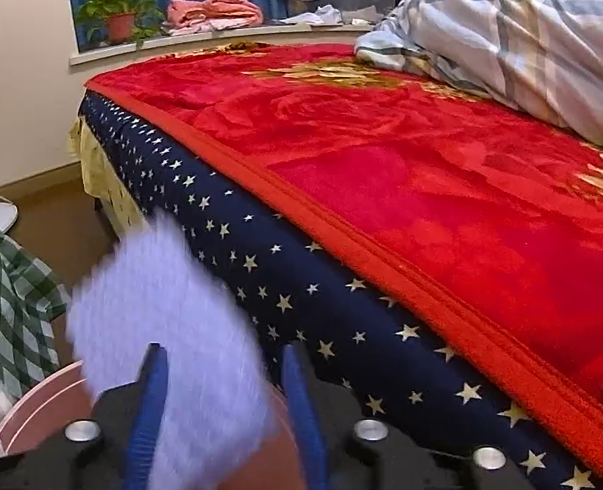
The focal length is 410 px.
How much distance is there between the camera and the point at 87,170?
77.7cm

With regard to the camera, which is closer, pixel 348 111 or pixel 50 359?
pixel 348 111

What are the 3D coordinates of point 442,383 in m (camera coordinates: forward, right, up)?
(0.153, 0.060, -0.055)

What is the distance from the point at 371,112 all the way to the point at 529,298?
0.289 meters

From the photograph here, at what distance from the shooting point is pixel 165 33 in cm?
152.9

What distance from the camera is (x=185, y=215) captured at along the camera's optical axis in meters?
0.331

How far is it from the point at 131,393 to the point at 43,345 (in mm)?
492

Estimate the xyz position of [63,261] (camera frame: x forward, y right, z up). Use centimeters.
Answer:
(100.6, -66.8, -4.4)

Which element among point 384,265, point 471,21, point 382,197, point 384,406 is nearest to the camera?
point 384,406

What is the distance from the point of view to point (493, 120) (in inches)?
17.17

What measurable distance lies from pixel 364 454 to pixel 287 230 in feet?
0.605

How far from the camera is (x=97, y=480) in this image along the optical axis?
0.059 metres

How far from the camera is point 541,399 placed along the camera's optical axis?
12.7 centimetres

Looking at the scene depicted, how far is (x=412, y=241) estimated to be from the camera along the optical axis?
211 mm

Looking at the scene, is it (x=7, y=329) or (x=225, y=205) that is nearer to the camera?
(x=225, y=205)

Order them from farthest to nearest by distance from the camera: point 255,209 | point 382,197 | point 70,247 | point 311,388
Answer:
point 70,247 → point 255,209 → point 382,197 → point 311,388

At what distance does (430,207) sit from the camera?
236 mm

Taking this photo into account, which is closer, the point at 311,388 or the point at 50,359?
the point at 311,388

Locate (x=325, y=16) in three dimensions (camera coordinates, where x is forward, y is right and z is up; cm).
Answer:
(190.8, 17.6, 120.3)

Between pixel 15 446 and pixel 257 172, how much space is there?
0.948 ft

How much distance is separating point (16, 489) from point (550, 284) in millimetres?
216

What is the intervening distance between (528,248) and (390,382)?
0.107 metres

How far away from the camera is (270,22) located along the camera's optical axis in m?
1.822
